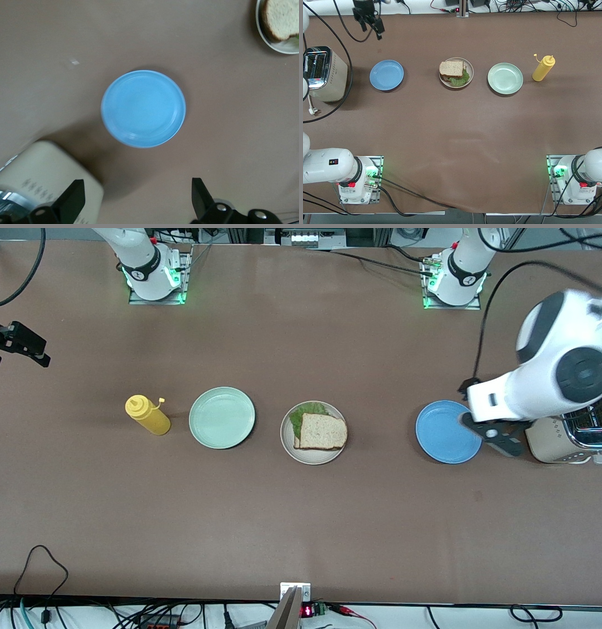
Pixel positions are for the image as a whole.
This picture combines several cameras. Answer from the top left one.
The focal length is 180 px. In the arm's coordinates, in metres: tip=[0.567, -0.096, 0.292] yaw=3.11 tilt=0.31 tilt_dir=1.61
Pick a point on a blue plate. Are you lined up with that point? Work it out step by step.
Blue plate: at (143, 108)
Going straight down, the gripper lands at: (143, 92)
Error right in the image: about 0.000 m
Error up in the image: about -0.040 m
Image right, in the arm's axes = (cos(yaw), sin(yaw)) = (cos(3.11), sin(3.11)) = (-1.000, 0.032)
Image up, in the arm's axes = (-sin(yaw), cos(yaw)) = (-0.032, -1.000)
Move = error right * image right + error up * image up = 0.000 * (-1.000, 0.032) + (-0.040) * (-0.032, -1.000) = (0.001, 0.040) m
New position = tip + move = (0.567, -0.096) + (0.001, 0.040) = (0.568, -0.056) m
Length of the move = sqrt(0.001^2 + 0.040^2) = 0.040 m
Lined up (within 0.02 m)? 0.040 >= 0.02, so no
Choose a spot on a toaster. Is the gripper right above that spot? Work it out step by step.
Toaster: at (47, 182)
Going straight down, the gripper lands at: (143, 92)
Error right in the image: about -0.207 m
Error up in the image: about -0.155 m
Image right, in the arm's axes = (cos(yaw), sin(yaw)) = (cos(3.11), sin(3.11)) = (-1.000, 0.032)
Image up, in the arm's axes = (-sin(yaw), cos(yaw)) = (-0.032, -1.000)
Move = error right * image right + error up * image up = -0.207 * (-1.000, 0.032) + (-0.155) * (-0.032, -1.000) = (0.212, 0.148) m
New position = tip + move = (0.567, -0.096) + (0.212, 0.148) = (0.779, 0.052) m
Length of the move = sqrt(0.212^2 + 0.148^2) = 0.259 m
Lined up (within 0.02 m)? 0.259 >= 0.02, so no
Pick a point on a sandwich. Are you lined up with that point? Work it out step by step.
Sandwich: at (280, 19)
Going straight down, the gripper lands at: (143, 92)
Error right in the image: about 0.292 m
Error up in the image: about 0.153 m
Image right, in the arm's axes = (cos(yaw), sin(yaw)) = (cos(3.11), sin(3.11)) = (-1.000, 0.032)
Image up, in the arm's axes = (-sin(yaw), cos(yaw)) = (-0.032, -1.000)
Move = error right * image right + error up * image up = 0.292 * (-1.000, 0.032) + 0.153 * (-0.032, -1.000) = (-0.297, -0.144) m
New position = tip + move = (0.567, -0.096) + (-0.297, -0.144) = (0.270, -0.240) m
Length of the move = sqrt((-0.297)^2 + (-0.144)^2) = 0.330 m
Lined up (within 0.02 m)? 0.330 >= 0.02, so no
